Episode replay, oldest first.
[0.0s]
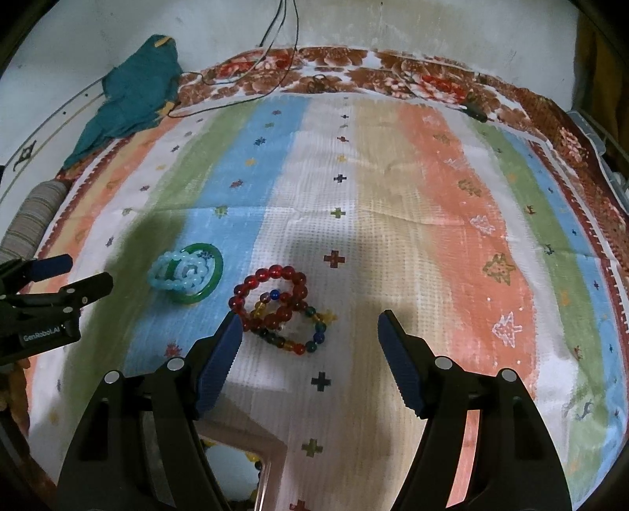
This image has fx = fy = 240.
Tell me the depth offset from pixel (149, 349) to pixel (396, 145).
16.0 centimetres.

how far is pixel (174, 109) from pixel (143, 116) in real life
10.6 centimetres.

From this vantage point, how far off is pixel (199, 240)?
26.1 centimetres.

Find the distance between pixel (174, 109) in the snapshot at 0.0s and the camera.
55.7 centimetres.

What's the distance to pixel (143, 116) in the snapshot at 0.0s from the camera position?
51.3 centimetres.

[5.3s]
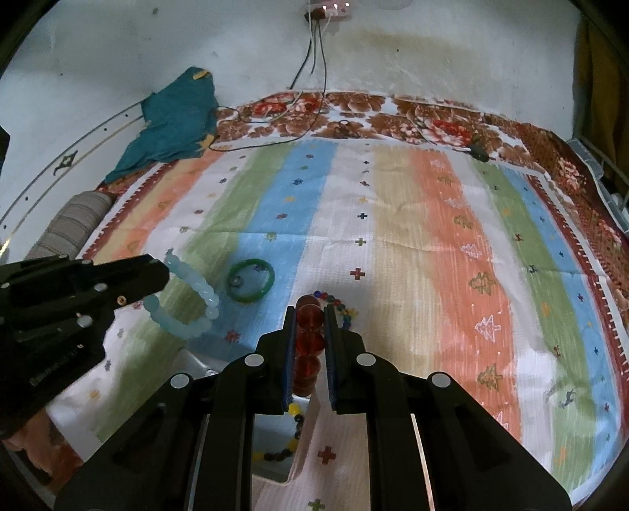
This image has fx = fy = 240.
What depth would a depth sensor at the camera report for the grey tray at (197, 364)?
21.3 centimetres.

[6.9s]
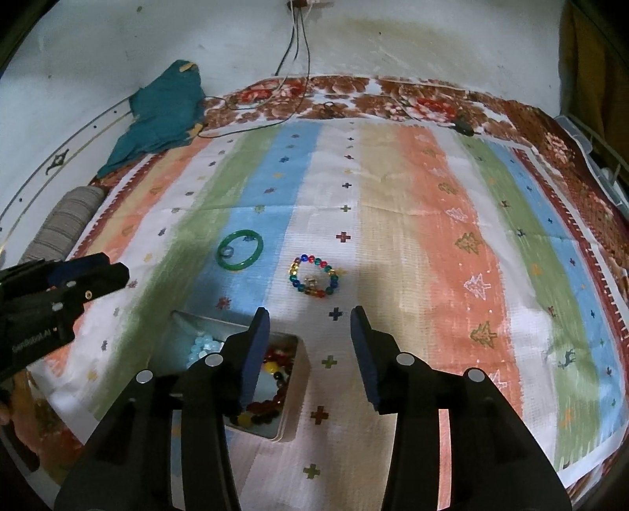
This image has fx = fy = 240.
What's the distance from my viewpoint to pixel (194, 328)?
23.3 centimetres.

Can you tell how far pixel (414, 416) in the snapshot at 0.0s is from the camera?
14.9 centimetres.

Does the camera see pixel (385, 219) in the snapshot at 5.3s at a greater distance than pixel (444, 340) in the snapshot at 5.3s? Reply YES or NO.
YES.

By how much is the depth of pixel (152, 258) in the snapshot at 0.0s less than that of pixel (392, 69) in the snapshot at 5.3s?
41.4 centimetres.

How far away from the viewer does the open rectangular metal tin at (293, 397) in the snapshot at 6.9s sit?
16.9 centimetres.

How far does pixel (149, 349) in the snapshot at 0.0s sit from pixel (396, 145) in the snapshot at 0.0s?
43.6 centimetres.

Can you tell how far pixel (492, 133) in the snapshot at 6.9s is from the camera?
55.1 centimetres.

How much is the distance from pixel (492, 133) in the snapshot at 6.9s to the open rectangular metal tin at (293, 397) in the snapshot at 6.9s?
87.7 centimetres.

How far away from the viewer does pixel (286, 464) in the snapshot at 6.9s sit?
15.8 centimetres.

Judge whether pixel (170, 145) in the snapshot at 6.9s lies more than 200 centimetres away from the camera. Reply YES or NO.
NO.

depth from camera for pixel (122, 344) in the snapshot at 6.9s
24.2 centimetres.

